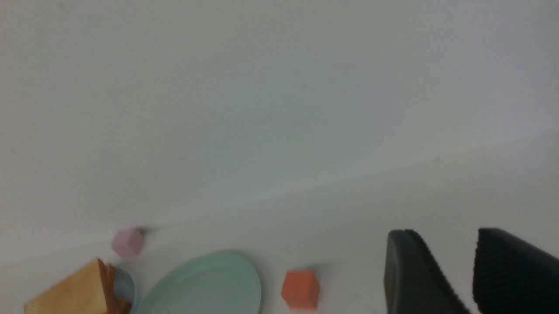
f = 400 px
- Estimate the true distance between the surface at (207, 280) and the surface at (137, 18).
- ~0.373 m
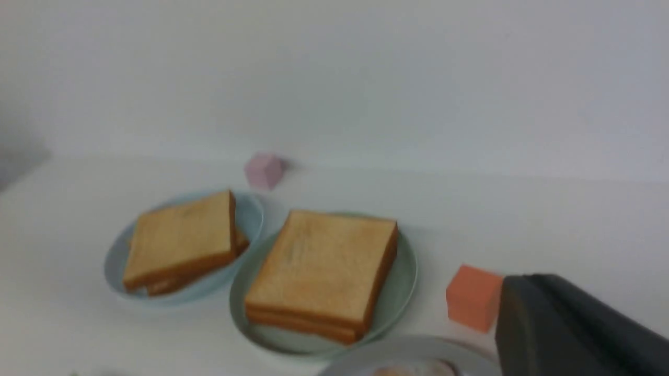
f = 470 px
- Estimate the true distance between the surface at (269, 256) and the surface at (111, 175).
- ~0.451 m
